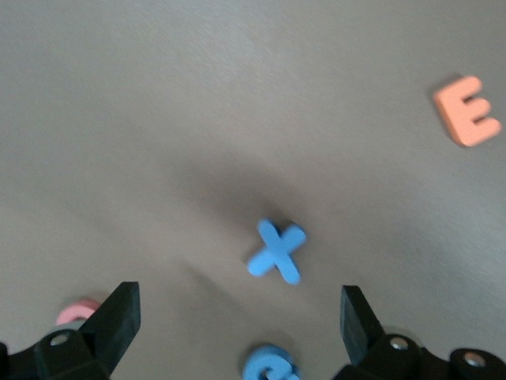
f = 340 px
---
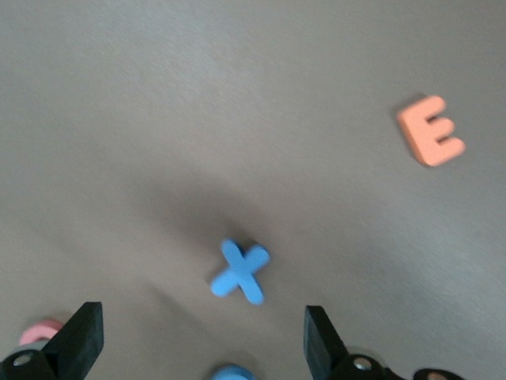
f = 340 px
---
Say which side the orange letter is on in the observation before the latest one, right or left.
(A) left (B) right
(B) right
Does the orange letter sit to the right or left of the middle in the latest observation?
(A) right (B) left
(A) right
